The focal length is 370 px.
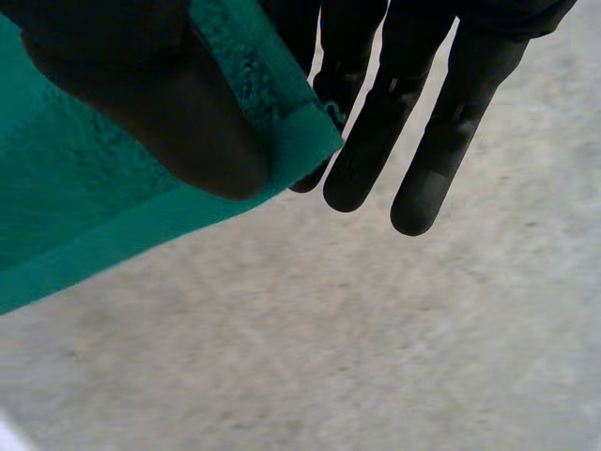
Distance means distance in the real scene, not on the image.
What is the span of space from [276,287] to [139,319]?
196 millimetres

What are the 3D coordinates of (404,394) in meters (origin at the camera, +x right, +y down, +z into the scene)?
(0.180, 0.289, 0.619)

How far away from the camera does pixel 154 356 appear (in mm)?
521

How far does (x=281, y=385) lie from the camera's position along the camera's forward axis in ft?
1.867

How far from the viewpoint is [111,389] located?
516 mm

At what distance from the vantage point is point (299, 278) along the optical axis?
1.809 feet

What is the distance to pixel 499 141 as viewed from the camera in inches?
22.81

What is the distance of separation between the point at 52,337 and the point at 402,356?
52.0cm

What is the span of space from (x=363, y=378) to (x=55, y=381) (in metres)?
0.448

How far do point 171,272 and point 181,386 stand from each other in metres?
0.172

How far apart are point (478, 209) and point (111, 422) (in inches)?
25.20

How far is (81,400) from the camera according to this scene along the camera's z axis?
0.509m

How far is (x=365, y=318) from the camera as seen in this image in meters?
0.588

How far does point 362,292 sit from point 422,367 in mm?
178

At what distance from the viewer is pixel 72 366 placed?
0.500m

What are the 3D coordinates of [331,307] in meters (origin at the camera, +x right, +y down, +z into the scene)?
(0.052, 0.131, 0.571)

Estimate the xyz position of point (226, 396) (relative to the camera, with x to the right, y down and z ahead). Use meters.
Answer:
(-0.106, 0.262, 0.554)

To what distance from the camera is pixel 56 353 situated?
1.617ft
